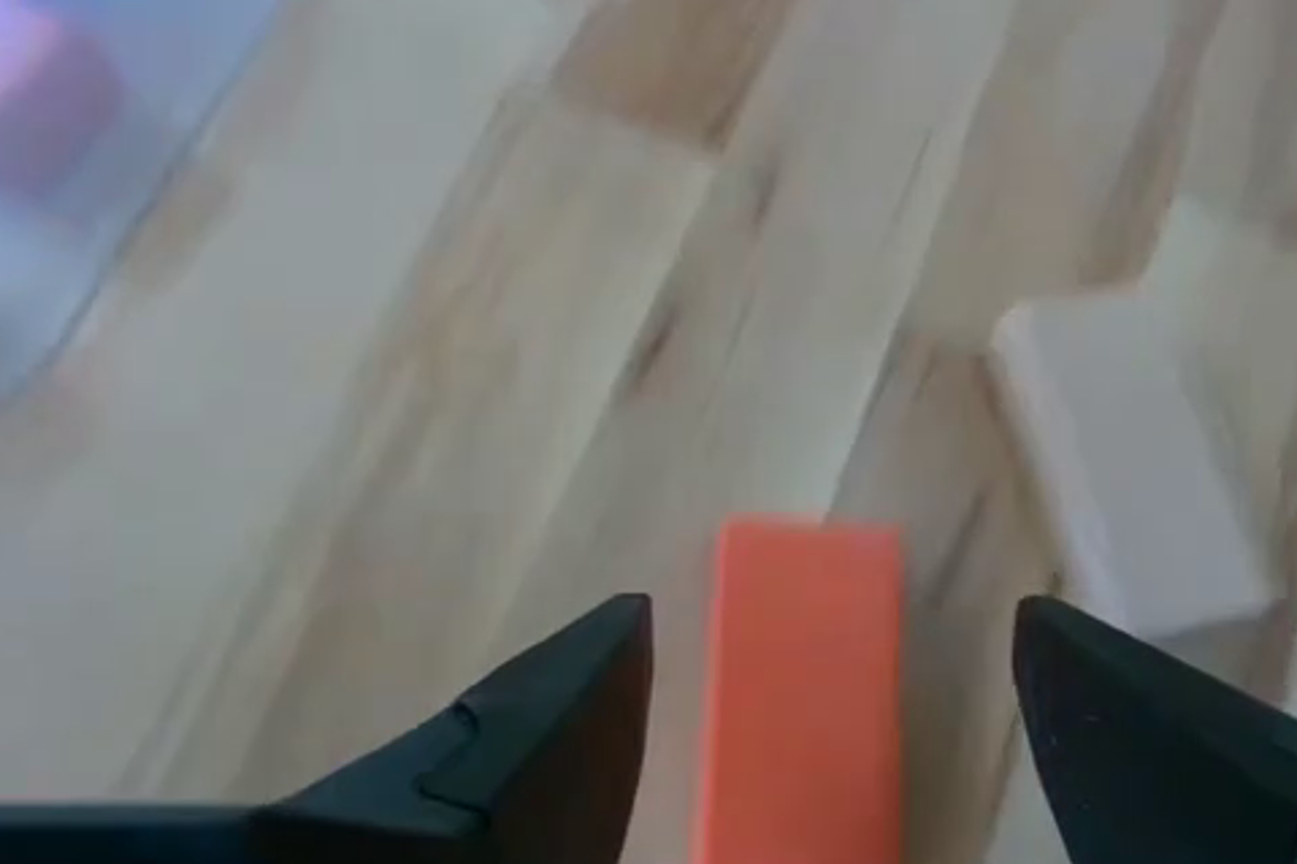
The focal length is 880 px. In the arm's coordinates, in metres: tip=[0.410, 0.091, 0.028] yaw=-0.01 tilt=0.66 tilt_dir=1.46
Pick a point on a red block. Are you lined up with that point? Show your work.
Red block: at (805, 724)
Spot straight below the gripper: (824, 663)
Error right in the image ≈ -0.003 m
Error up in the image ≈ -0.009 m
Image right, in the arm's axes = (cos(yaw), sin(yaw)) = (cos(-0.01), sin(-0.01)) = (1.000, -0.010)
Image up, in the arm's axes = (-sin(yaw), cos(yaw)) = (0.010, 1.000)
Move = error right × image right + error up × image up = -0.003 × (1.000, -0.010) + (-0.009) × (0.010, 1.000) = (-0.003, -0.009) m
Target = tip + move = (0.410, 0.091) + (-0.003, -0.009) = (0.407, 0.082) m
Length of the move = √((-0.003)² + (-0.009)²) = 0.009 m
Lined up (within 0.02 m)? 0.009 < 0.02, so yes
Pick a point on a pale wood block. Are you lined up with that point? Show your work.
Pale wood block: at (1130, 464)
Spot straight below the gripper: (824, 663)
Error right in the image ≈ 0.057 m
Error up in the image ≈ 0.037 m
Image right, in the arm's axes = (cos(yaw), sin(yaw)) = (cos(-0.01), sin(-0.01)) = (1.000, -0.010)
Image up, in the arm's axes = (-sin(yaw), cos(yaw)) = (0.010, 1.000)
Move = error right × image right + error up × image up = 0.057 × (1.000, -0.010) + 0.037 × (0.010, 1.000) = (0.057, 0.036) m
Target = tip + move = (0.410, 0.091) + (0.057, 0.036) = (0.467, 0.127) m
Length of the move = √(0.057² + 0.036²) = 0.067 m
Lined up (within 0.02 m)? 0.067 ≥ 0.02, so no
